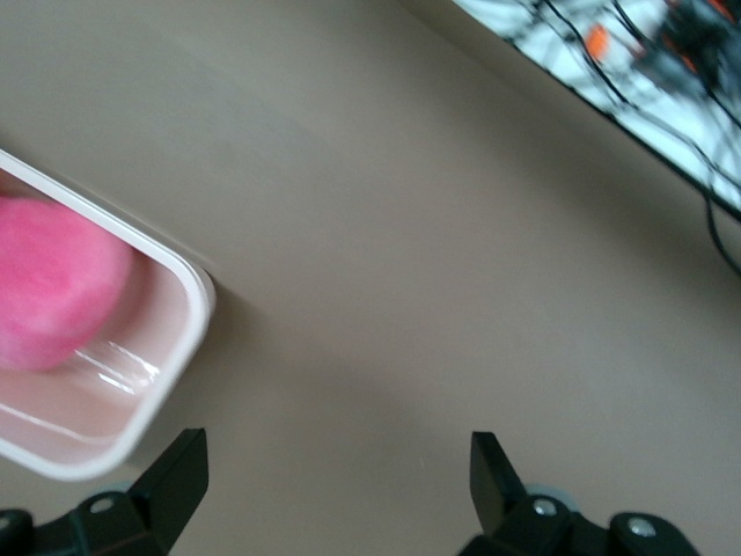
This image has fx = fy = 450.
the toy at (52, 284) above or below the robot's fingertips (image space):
above
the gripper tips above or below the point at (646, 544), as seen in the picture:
above
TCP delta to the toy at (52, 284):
321 mm left, 20 mm up, 307 mm forward
